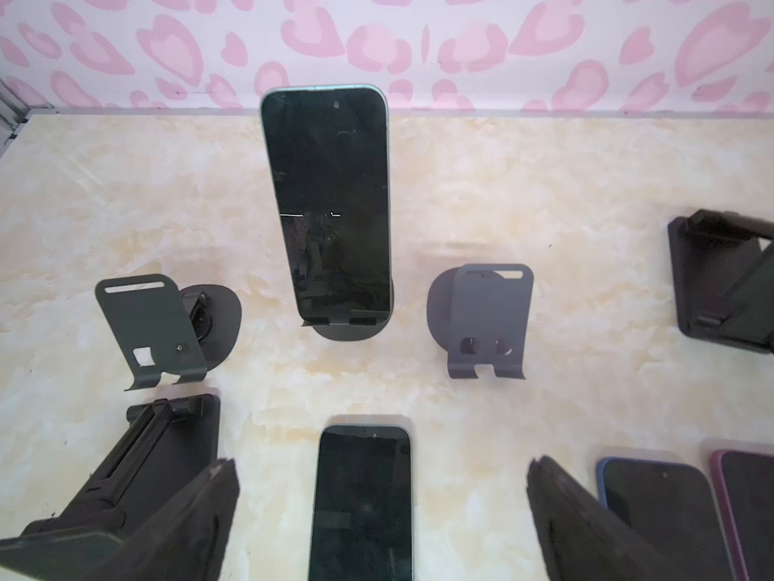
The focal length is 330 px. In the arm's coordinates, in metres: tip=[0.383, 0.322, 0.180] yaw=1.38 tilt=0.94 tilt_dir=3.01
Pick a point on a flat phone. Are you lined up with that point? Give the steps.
Flat phone: pixel (360, 498)
Spot straight below the gripper: (395, 471)
Offset right in the picture ≈ -0.025 m
Offset up in the picture ≈ -0.016 m
Picture right, in the arm's axes = (cos(yaw), sin(yaw)) = (cos(1.38), sin(1.38)) = (0.190, 0.982)
Picture up, in the arm's axes = (-sin(yaw), cos(yaw)) = (-0.982, 0.190)
Move = offset right × picture right + offset up × picture up = -0.025 × (0.190, 0.982) + (-0.016) × (-0.982, 0.190) = (0.011, -0.028) m
Target = tip + move = (0.383, 0.322) + (0.011, -0.028) = (0.394, 0.294) m
Distance to move = √(0.011² + (-0.028)²) = 0.030 m
Lined up (within 0.02 m)? 0.030 ≥ 0.02, so no
